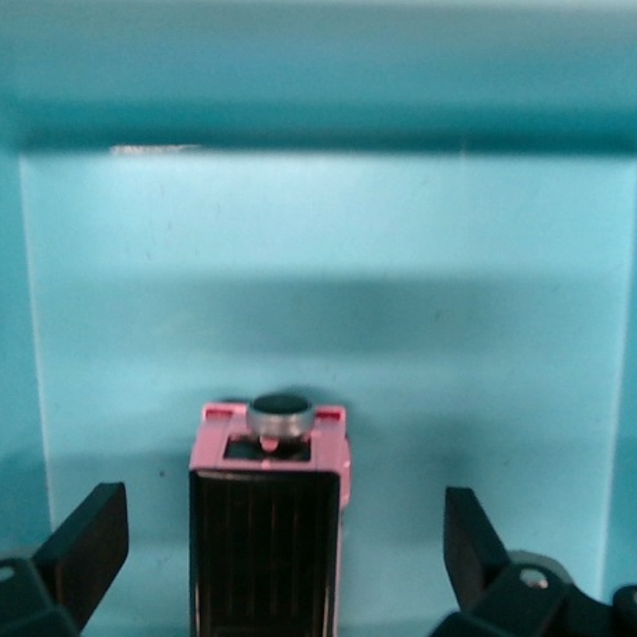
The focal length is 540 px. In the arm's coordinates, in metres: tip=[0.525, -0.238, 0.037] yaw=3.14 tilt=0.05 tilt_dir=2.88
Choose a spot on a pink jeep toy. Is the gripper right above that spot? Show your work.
Pink jeep toy: pixel (270, 518)
Where the gripper would land: (290, 500)
Offset right in the image ≈ -0.006 m
Offset up in the image ≈ 0.000 m
Image right, in the arm's axes = (cos(yaw), sin(yaw)) = (cos(3.14), sin(3.14)) = (-1.000, 0.002)
Image up, in the arm's axes = (-sin(yaw), cos(yaw)) = (-0.002, -1.000)
Move = offset right * image right + offset up * image up = -0.006 * (-1.000, 0.002) + 0.000 * (-0.002, -1.000) = (0.006, 0.000) m
Target = tip + move = (0.525, -0.238) + (0.006, 0.000) = (0.531, -0.238) m
Distance to move = sqrt(0.006^2 + 0.000^2) = 0.006 m
Lined up (within 0.02 m)? 0.006 < 0.02, so yes
